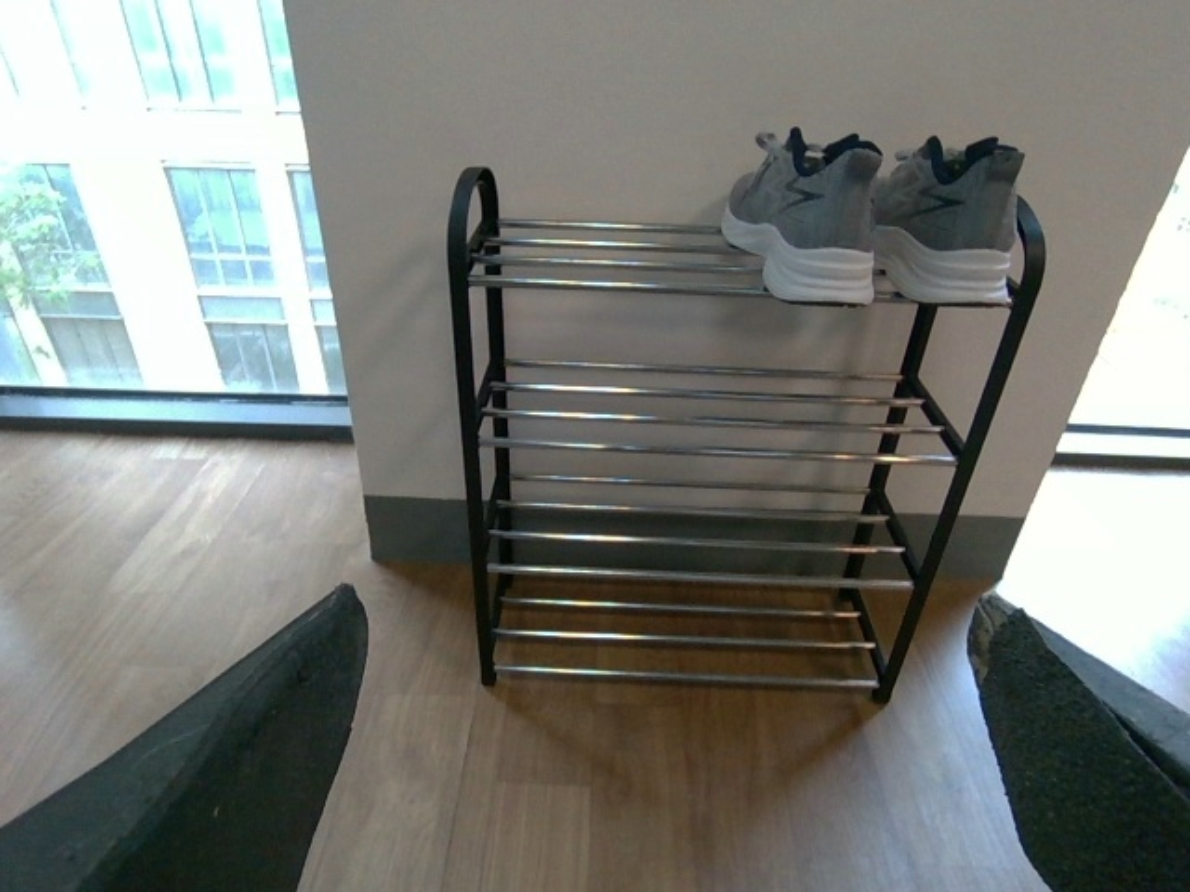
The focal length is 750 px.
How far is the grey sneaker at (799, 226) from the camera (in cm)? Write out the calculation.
Physical size ≈ 12.6 cm
Edges: (795, 300), (804, 142)
Apparent size = √((804 - 795)² + (300 - 142)²) = 158 px
Depth = focal length · physical size / apparent size = 750 · 12.6 / 158 = 59.8 cm
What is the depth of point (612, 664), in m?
0.884
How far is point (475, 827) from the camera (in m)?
0.716
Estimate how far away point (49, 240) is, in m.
1.294
